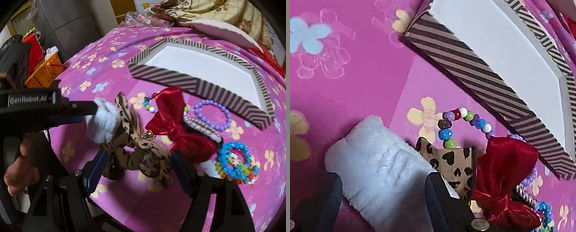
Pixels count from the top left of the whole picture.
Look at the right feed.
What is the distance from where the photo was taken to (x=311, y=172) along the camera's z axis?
136mm

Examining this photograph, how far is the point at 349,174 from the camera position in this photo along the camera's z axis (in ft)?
0.418

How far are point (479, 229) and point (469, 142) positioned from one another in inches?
6.11

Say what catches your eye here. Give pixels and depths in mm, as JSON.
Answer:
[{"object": "white fluffy scrunchie", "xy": [381, 183], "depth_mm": 127}]

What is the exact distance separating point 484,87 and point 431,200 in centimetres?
15.1

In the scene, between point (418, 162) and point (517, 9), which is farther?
point (517, 9)

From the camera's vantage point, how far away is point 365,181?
127mm

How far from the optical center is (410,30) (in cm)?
19.8

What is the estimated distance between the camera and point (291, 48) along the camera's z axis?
0.483ft

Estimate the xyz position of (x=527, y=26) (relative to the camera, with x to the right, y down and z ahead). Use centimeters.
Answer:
(17.7, -15.8, 39.3)

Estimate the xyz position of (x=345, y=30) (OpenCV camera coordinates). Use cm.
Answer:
(-6.9, -7.1, 18.1)

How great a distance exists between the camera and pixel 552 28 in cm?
57.7

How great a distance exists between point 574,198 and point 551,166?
0.147m

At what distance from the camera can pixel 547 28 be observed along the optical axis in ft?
1.814

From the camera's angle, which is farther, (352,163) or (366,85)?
(366,85)

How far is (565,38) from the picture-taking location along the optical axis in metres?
0.588

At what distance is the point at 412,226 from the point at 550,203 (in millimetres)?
277

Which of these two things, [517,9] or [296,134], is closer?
[296,134]
